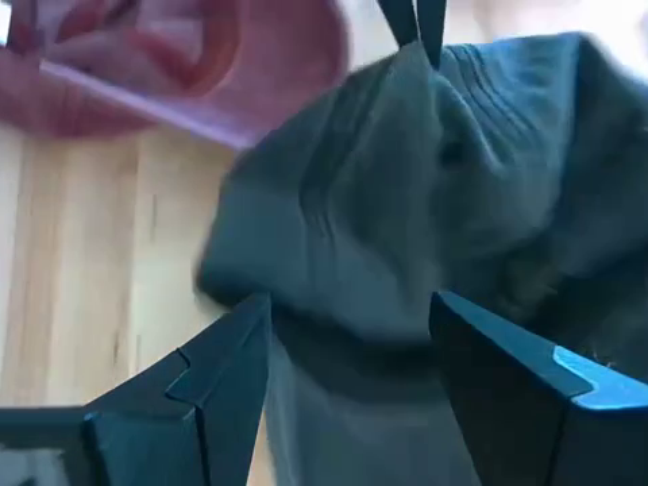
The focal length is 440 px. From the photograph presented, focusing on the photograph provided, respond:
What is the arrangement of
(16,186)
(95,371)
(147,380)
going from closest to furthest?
(147,380) < (95,371) < (16,186)

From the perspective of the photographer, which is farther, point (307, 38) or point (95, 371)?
point (307, 38)

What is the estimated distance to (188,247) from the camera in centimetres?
25.6

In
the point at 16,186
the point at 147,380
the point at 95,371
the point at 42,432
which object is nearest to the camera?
the point at 42,432

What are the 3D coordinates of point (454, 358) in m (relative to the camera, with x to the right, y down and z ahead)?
(0.028, 0.025, 0.093)

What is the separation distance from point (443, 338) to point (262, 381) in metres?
0.041

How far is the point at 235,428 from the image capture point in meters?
0.073

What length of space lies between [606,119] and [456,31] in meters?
0.164

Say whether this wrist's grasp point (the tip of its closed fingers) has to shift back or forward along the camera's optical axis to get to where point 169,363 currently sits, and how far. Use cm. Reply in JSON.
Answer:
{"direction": "back", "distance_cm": 4.2}

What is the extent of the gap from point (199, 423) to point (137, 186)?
0.241 meters

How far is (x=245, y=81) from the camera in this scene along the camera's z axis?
11.01 inches

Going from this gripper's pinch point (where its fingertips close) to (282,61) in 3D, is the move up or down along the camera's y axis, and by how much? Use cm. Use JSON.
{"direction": "up", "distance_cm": 13.7}

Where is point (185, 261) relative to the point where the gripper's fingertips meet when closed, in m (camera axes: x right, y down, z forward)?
(-0.090, -0.008, 0.144)

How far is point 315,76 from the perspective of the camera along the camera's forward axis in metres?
0.282

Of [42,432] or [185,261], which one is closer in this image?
[42,432]

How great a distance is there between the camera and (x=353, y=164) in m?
0.149

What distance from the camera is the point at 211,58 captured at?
283 millimetres

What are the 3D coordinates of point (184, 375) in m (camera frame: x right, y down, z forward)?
(-0.020, 0.019, 0.063)

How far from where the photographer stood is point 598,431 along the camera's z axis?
0.180ft

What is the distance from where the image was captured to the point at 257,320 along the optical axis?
87 mm

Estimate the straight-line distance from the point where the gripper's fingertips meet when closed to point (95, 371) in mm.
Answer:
191

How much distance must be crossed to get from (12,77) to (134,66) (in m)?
0.064

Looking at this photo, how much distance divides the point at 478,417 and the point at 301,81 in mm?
245

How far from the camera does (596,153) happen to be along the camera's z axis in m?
0.168

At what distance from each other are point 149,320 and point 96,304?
0.033 m

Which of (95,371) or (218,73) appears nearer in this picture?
(95,371)

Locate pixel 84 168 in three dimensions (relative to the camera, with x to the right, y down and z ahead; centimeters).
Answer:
(-15.0, -4.7, 27.1)
